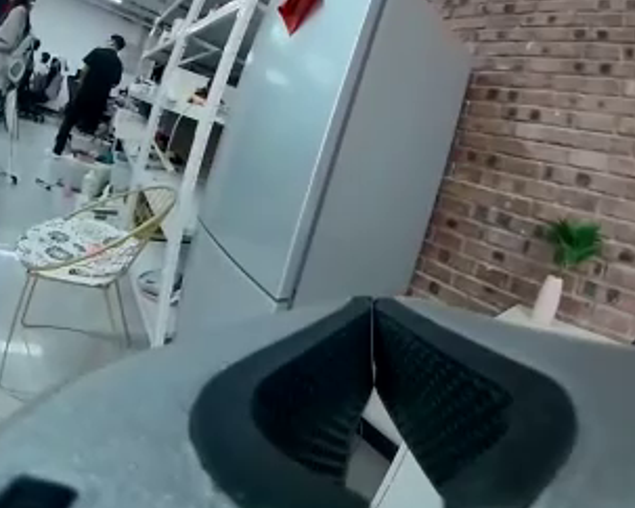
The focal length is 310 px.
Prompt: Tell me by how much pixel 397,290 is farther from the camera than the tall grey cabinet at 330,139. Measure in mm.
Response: 419 millimetres

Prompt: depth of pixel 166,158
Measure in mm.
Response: 1832 millimetres

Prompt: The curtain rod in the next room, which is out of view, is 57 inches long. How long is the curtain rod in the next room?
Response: 57 inches

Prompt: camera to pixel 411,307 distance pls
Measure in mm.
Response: 105 millimetres

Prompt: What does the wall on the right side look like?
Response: It has a brick pattern in brownish and pinkish tones with pale mortar lines.

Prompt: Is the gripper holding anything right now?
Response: Nothing that I can see

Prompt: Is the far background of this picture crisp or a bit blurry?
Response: A bit blurry

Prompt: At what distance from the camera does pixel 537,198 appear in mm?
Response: 798 millimetres

